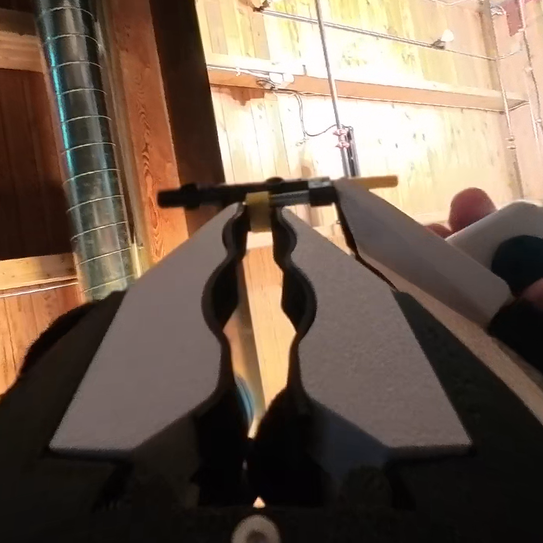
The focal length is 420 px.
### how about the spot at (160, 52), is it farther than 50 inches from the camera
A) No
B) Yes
B) Yes

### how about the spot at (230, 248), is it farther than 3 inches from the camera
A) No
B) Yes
B) Yes

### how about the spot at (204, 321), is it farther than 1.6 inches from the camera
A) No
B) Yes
B) Yes

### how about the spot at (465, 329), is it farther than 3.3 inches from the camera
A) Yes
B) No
A) Yes

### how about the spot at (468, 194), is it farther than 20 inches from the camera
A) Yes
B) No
B) No

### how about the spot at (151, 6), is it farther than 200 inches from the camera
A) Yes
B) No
B) No

